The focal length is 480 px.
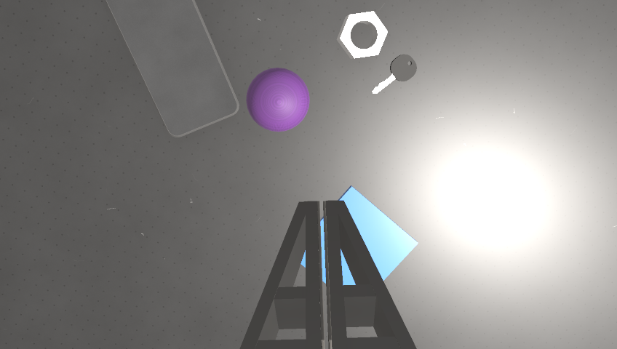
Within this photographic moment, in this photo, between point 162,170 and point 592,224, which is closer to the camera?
point 162,170

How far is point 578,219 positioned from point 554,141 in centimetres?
9.3

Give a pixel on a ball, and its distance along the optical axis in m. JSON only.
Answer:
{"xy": [278, 99], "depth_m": 0.406}

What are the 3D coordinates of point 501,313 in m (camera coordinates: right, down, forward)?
(0.213, 0.154, 0.535)

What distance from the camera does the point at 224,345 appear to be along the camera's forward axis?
51.3 centimetres

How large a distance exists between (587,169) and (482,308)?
0.606 ft

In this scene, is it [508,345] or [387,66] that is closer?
[387,66]

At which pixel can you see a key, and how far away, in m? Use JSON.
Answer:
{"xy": [399, 71], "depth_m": 0.464}

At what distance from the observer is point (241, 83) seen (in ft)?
1.50

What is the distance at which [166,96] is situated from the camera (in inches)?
17.50

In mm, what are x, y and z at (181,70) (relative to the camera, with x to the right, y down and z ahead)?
(-115, -94, 441)

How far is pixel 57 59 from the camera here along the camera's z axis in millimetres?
437

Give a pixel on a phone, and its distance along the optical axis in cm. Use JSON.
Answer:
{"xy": [176, 62], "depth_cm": 43.9}

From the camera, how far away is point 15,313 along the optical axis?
19.08 inches

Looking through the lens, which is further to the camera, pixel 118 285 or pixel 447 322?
pixel 447 322

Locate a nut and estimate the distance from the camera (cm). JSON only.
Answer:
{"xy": [375, 30], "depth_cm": 44.0}

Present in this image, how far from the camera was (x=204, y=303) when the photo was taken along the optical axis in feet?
1.64

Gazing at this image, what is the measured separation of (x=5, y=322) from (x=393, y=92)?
448 millimetres

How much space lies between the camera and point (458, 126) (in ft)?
1.59

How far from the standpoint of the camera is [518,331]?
542 millimetres

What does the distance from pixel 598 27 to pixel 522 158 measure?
14.5 cm
